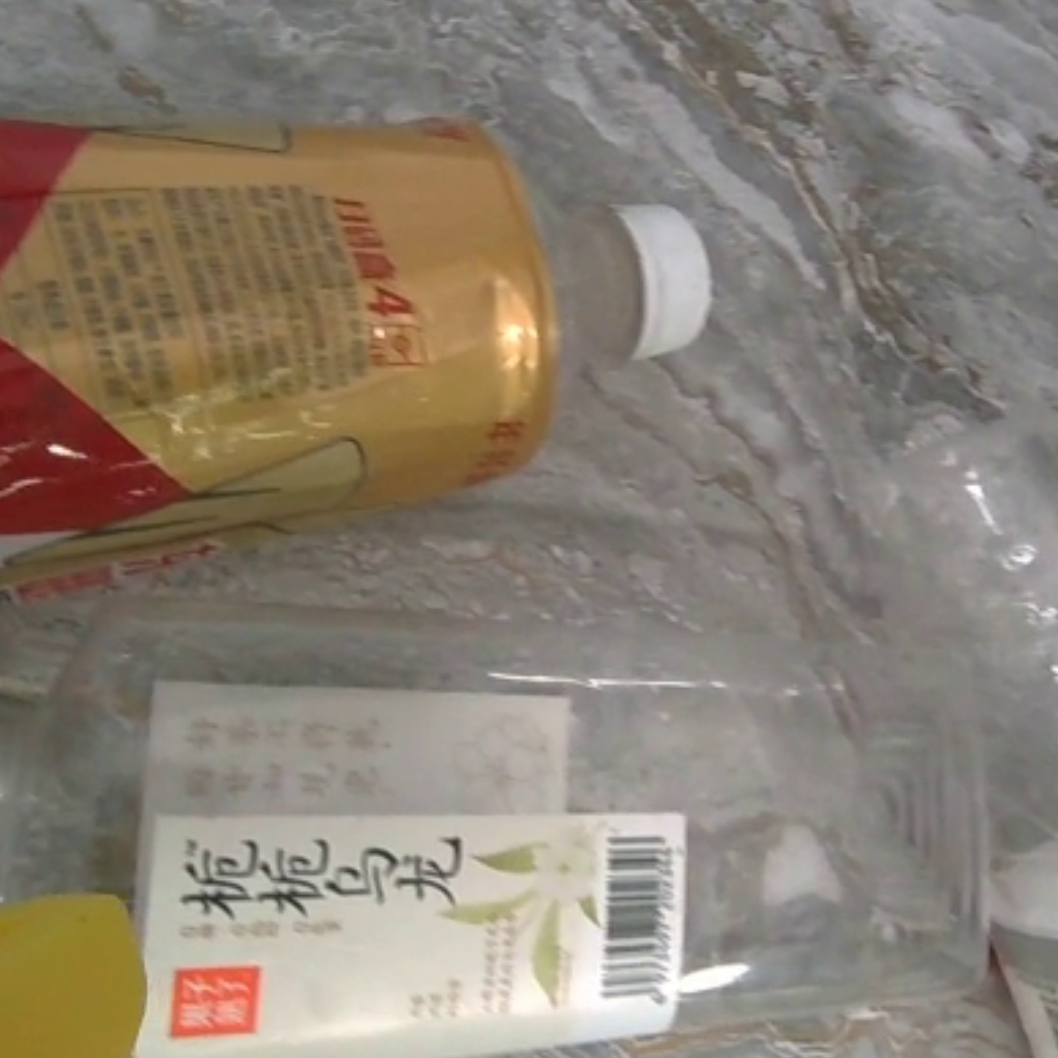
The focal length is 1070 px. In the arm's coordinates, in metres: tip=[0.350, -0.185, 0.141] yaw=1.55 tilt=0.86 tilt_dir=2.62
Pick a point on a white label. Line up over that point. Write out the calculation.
White label: pixel (317, 947)
Going straight down, the gripper lands at: (425, 919)
Gap right in the image: about -0.015 m
Gap up in the image: about -0.003 m
Image right, in the arm's axes = (cos(yaw), sin(yaw)) = (cos(1.55), sin(1.55)) = (0.021, 1.000)
Image up, in the arm's axes = (-sin(yaw), cos(yaw)) = (-1.000, 0.021)
Move = gap right * image right + gap up * image up = -0.015 * (0.021, 1.000) + (-0.003) * (-1.000, 0.021) = (0.003, -0.015) m
Goal = tip + move = (0.350, -0.185) + (0.003, -0.015) = (0.353, -0.200) m
Length of the move = sqrt(0.003^2 + (-0.015)^2) = 0.015 m
Lined up already (within 0.02 m)? 0.015 < 0.02, so yes
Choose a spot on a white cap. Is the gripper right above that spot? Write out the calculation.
White cap: pixel (669, 241)
Going straight down, the gripper lands at: (425, 919)
Gap right in the image: about 0.039 m
Gap up in the image: about 0.122 m
Image right, in the arm's axes = (cos(yaw), sin(yaw)) = (cos(1.55), sin(1.55)) = (0.021, 1.000)
Image up, in the arm's axes = (-sin(yaw), cos(yaw)) = (-1.000, 0.021)
Move = gap right * image right + gap up * image up = 0.039 * (0.021, 1.000) + 0.122 * (-1.000, 0.021) = (-0.121, 0.042) m
Goal = tip + move = (0.350, -0.185) + (-0.121, 0.042) = (0.229, -0.143) m
Length of the move = sqrt((-0.121)^2 + 0.042^2) = 0.128 m
Lined up (within 0.02 m)? 0.128 >= 0.02, so no
